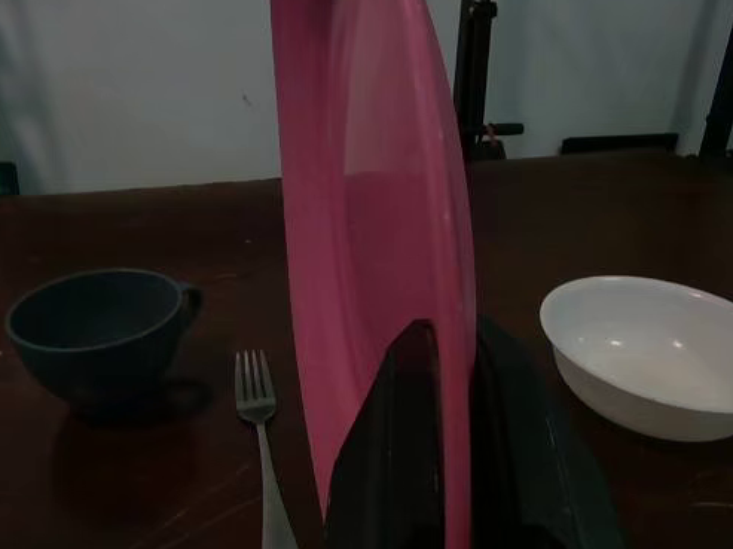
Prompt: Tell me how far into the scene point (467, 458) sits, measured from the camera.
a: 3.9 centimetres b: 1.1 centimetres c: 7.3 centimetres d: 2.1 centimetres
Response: c: 7.3 centimetres

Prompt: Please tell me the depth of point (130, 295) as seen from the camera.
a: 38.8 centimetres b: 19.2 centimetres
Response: a: 38.8 centimetres

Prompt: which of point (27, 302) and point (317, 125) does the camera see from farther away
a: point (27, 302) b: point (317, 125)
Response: a: point (27, 302)

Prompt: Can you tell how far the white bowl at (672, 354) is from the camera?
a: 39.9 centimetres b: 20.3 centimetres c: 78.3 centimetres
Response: a: 39.9 centimetres

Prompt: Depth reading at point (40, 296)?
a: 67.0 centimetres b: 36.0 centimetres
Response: b: 36.0 centimetres

